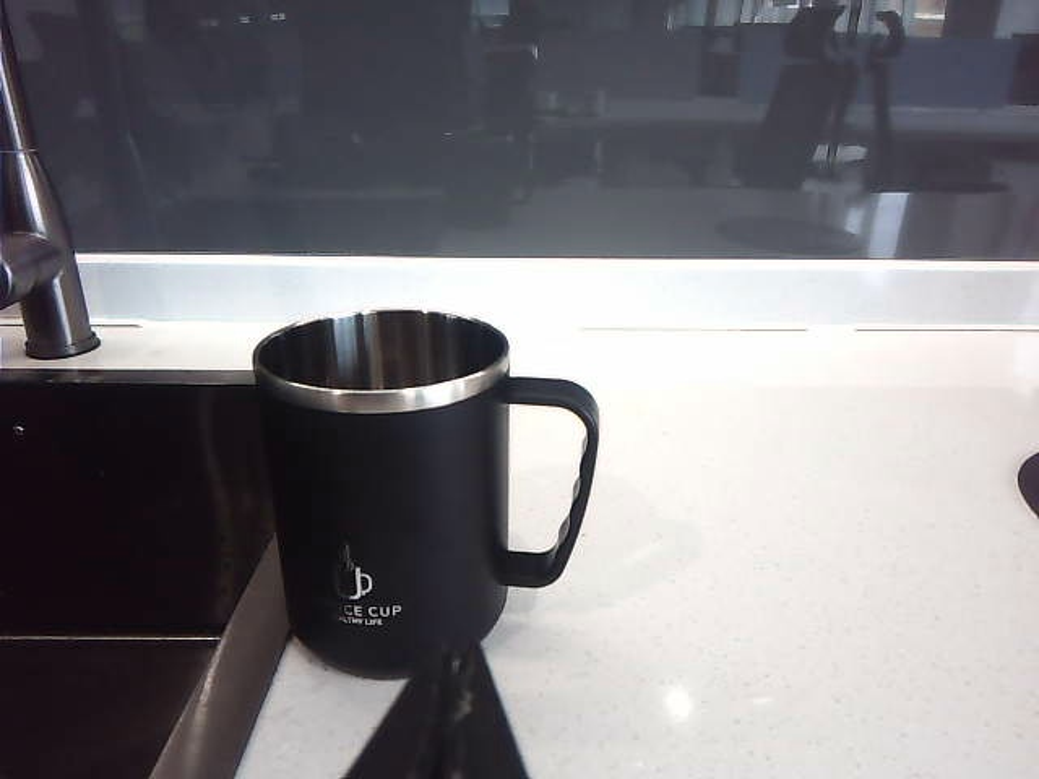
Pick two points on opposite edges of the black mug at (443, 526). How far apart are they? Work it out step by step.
True size ≈ 12.2 cm
Opposite edges: (414, 312), (460, 646)
Size in the image = √((460 − 414)² + (646 − 312)²) = 337 px
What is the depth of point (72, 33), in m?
0.53
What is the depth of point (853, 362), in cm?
56.3
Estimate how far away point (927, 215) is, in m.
0.62
